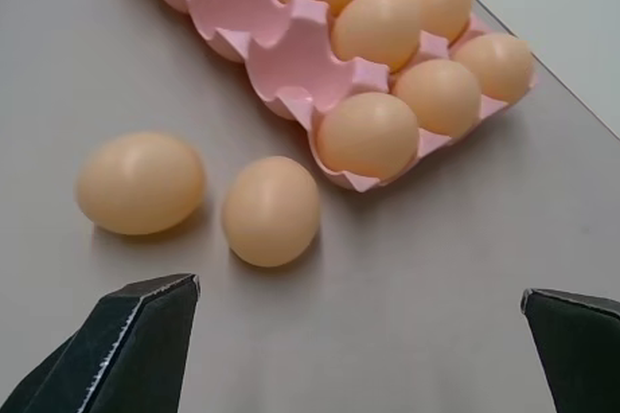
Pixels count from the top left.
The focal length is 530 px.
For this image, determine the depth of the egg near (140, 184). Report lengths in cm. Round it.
Around 20cm
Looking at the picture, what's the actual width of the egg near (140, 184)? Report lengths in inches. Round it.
Around 2in
